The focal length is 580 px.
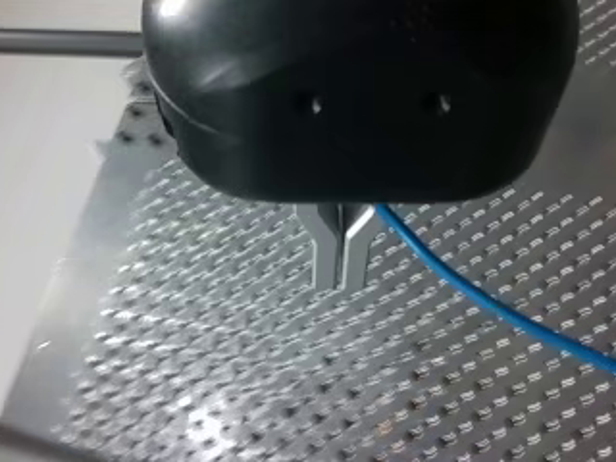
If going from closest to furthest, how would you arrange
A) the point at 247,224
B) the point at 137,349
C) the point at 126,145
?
the point at 137,349 → the point at 247,224 → the point at 126,145

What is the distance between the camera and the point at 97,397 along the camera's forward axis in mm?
413

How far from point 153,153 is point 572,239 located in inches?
13.68

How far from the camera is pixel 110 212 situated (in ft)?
1.61

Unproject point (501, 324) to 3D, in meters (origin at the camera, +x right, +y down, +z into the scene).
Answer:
(0.131, 0.063, 0.398)

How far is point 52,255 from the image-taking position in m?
0.53

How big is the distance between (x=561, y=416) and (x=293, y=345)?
17.7cm

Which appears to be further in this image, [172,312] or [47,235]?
[47,235]

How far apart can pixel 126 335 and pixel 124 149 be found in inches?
7.05

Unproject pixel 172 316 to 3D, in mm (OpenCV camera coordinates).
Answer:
(-102, 65, 437)

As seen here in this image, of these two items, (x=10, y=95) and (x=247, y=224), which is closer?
(x=247, y=224)

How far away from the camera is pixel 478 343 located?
1.292ft

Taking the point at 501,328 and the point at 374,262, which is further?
the point at 374,262

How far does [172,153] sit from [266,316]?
0.18 metres

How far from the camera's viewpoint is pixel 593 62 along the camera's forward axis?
1.629 ft

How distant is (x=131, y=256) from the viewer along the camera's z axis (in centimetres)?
46.7

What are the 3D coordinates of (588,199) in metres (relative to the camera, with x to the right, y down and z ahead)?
(0.204, -0.023, 0.435)

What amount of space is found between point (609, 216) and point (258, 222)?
258mm

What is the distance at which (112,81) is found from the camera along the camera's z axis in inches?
24.89

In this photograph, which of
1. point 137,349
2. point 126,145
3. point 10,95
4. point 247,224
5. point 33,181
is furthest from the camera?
point 10,95

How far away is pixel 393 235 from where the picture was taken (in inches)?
17.47

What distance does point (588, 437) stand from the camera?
35.6 centimetres

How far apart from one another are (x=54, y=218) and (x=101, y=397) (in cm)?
20.9
